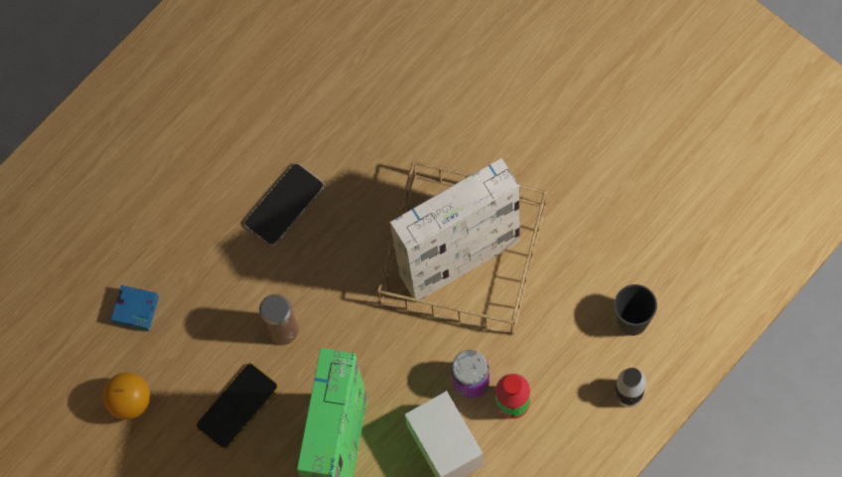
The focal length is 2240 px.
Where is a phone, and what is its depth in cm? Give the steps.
Pixel: (236, 405)
Edges: (209, 438), (264, 373)
Size in the image = sqrt((264 - 209)**2 + (438 - 373)**2) = 85 px
Actual size ~ 14.3 cm
Depth = focal length * actual size / size in the image = 2240 * 14.3 / 85 = 376.8 cm
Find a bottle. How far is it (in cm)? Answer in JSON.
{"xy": [631, 387], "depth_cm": 363.8}
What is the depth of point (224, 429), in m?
3.746
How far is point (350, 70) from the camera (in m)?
3.943
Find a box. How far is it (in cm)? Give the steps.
Pixel: (444, 438)
Edges: (422, 452), (467, 427)
Size in the image = sqrt((467 - 422)**2 + (452 - 427)**2) = 51 px
Actual size ~ 8.4 cm
Depth = focal length * actual size / size in the image = 2240 * 8.4 / 51 = 368.9 cm
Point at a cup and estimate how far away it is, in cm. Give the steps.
Pixel: (634, 308)
Edges: (630, 284), (642, 331)
Size in the image = sqrt((642 - 630)**2 + (331 - 284)**2) = 49 px
Actual size ~ 8.0 cm
Depth = focal length * actual size / size in the image = 2240 * 8.0 / 49 = 365.7 cm
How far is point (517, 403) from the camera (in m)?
3.652
